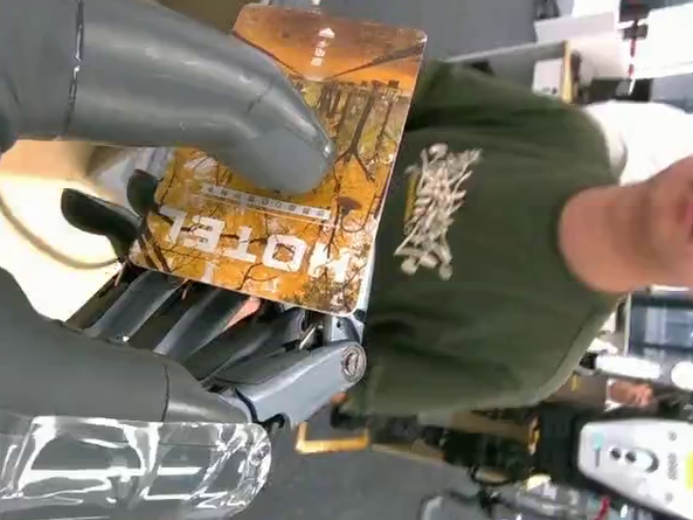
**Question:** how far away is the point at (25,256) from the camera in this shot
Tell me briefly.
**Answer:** I'd say 35.6 cm.

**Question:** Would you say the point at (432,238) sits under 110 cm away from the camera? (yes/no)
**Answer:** Yes

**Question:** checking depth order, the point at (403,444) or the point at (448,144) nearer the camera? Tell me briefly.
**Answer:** The point at (448,144).

